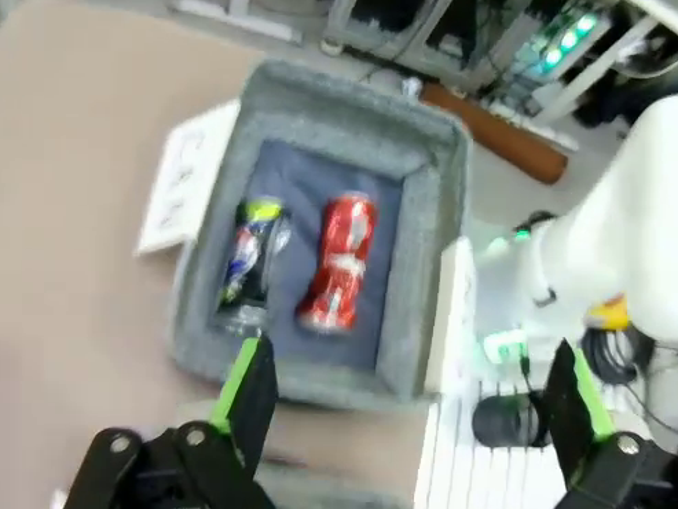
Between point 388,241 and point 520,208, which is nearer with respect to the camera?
point 388,241

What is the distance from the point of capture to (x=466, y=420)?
532 millimetres

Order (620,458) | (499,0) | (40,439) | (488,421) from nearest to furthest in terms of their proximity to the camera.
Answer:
(620,458), (40,439), (488,421), (499,0)

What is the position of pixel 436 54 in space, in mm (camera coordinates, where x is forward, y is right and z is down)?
(1515, 311, -658)

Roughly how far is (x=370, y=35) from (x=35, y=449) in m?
1.472

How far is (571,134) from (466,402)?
1612 millimetres

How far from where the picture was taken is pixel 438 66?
151.3 centimetres

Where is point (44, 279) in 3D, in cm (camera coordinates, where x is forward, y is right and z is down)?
(41.9, -28.2, 2.4)

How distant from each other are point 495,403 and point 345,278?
25.3cm

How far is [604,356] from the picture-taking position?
0.629 meters

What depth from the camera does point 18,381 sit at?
1.237 feet

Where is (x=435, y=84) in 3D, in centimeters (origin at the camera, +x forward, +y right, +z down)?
(160.1, 32.1, -58.1)

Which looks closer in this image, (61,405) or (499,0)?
(61,405)

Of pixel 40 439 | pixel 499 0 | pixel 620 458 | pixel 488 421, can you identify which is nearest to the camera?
pixel 620 458

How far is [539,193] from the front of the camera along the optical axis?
5.315ft

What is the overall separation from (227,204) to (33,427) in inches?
10.55

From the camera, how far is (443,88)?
62.64 inches

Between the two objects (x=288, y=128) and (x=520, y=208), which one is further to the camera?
(x=520, y=208)

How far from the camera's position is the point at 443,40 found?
59.17 inches

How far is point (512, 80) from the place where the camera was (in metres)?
1.650

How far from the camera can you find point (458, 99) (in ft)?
5.144

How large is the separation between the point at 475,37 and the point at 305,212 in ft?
4.283

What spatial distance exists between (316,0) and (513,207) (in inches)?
40.05
